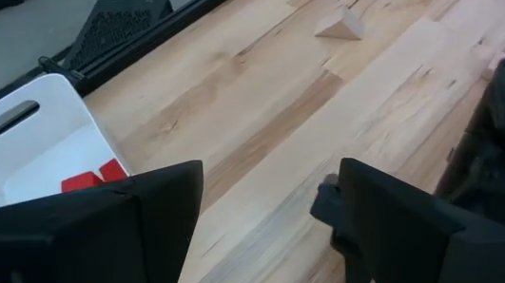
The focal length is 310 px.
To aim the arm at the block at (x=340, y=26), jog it 11 centimeters right and 4 centimeters up.
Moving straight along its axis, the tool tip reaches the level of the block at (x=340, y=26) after 30 centimeters.
